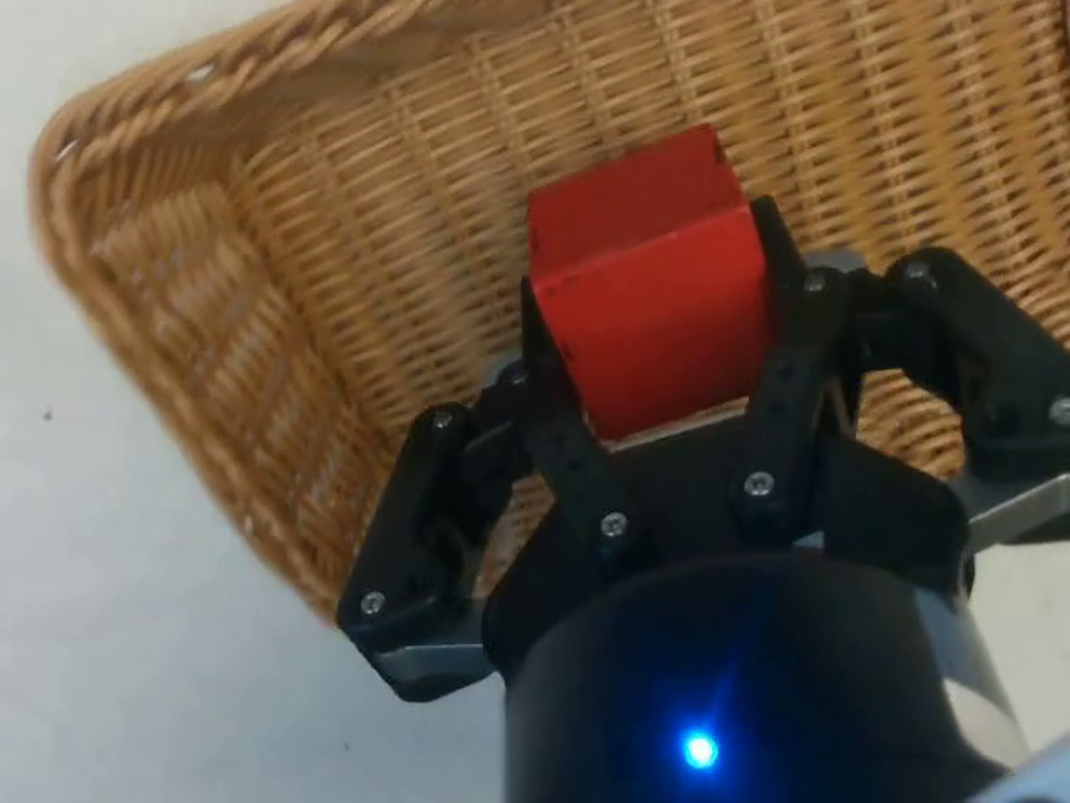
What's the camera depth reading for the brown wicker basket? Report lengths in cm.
31.0 cm.
